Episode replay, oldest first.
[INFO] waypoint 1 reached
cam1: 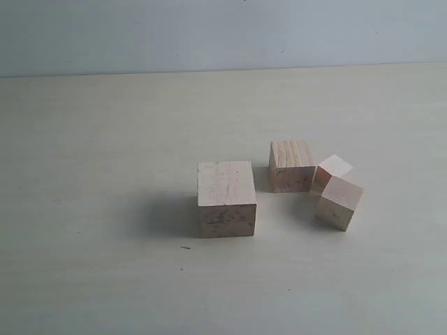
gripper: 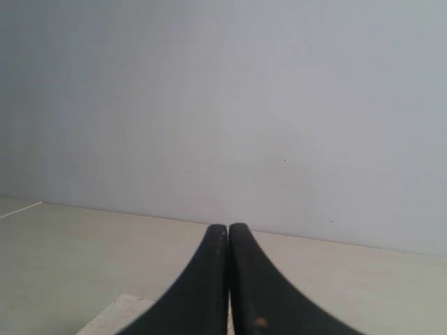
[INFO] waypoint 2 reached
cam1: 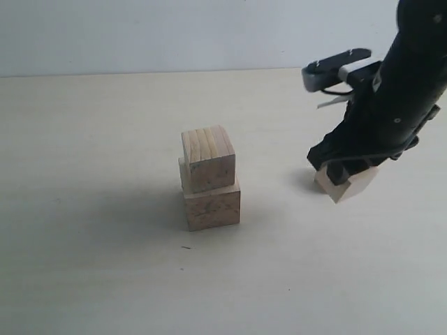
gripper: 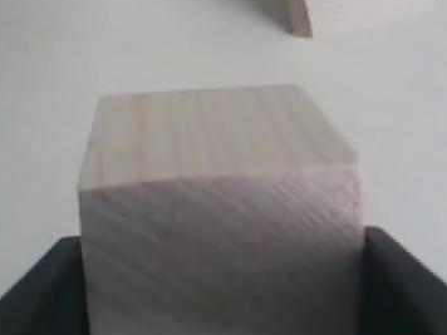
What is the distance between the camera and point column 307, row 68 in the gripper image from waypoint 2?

Approx. 23.5 cm

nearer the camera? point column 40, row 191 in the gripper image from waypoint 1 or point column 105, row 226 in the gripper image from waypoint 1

Point column 105, row 226 in the gripper image from waypoint 1

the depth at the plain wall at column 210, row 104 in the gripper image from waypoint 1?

Approx. 73.2 cm

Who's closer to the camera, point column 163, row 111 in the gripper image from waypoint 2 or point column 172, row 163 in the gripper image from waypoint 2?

Point column 172, row 163 in the gripper image from waypoint 2

